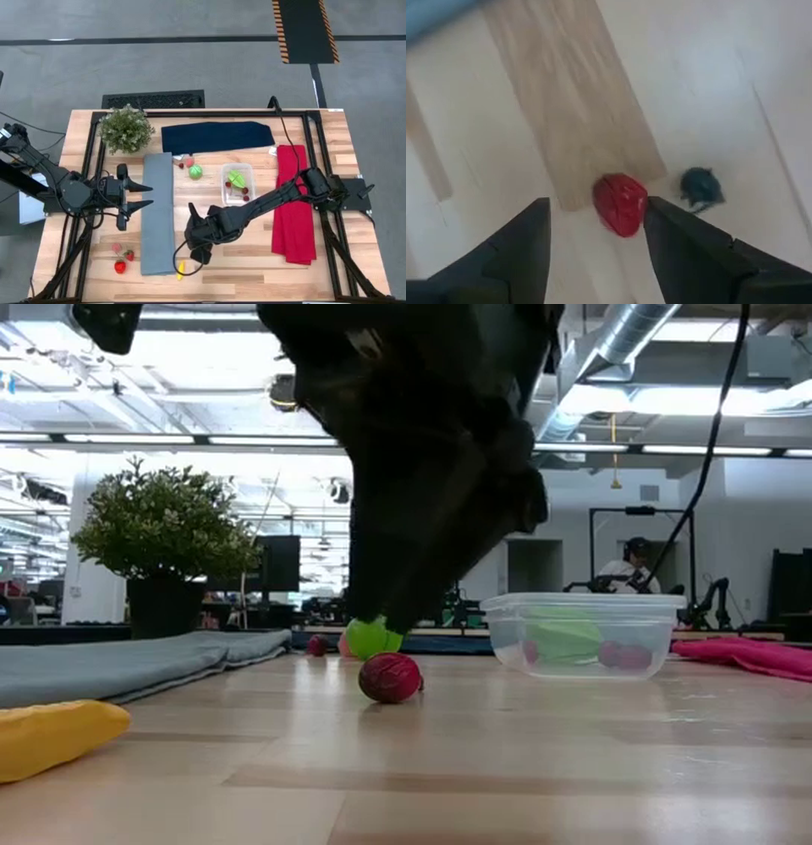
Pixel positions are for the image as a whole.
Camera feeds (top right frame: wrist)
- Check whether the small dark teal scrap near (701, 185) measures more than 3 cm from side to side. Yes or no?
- no
